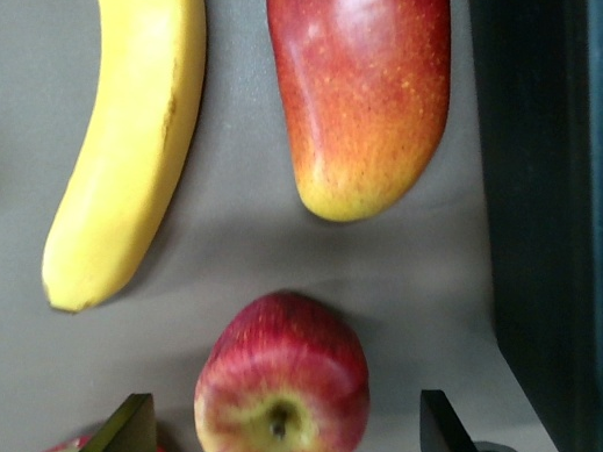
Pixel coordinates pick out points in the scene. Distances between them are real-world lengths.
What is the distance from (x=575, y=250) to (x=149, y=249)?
0.566ft

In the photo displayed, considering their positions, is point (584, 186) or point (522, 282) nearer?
point (584, 186)

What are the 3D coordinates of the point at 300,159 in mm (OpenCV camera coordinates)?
(0, -23, 161)

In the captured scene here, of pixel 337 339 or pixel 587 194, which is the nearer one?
pixel 587 194

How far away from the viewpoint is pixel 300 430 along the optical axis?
0.529ft

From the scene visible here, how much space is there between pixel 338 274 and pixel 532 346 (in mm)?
87

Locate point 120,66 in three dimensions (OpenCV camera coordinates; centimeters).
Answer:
(-6.4, -5.7, 16.3)

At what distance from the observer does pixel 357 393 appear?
164 mm

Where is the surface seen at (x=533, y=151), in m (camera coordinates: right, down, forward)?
(0.072, -0.023, 0.136)

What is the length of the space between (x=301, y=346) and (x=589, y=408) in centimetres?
8.9

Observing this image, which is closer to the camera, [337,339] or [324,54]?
[324,54]

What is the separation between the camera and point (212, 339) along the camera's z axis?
0.220 metres

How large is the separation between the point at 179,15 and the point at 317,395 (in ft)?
0.471

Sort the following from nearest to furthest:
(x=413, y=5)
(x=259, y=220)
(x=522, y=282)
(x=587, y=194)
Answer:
(x=587, y=194)
(x=413, y=5)
(x=522, y=282)
(x=259, y=220)

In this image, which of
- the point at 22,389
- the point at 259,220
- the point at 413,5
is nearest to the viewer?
the point at 413,5

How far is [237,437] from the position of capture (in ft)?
0.528

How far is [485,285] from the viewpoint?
0.686 ft

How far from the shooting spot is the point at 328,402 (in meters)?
0.159

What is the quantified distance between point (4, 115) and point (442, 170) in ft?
0.645

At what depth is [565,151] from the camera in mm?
114

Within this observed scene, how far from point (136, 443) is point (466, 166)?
16.7 centimetres

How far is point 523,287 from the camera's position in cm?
16.3

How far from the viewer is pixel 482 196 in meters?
0.201
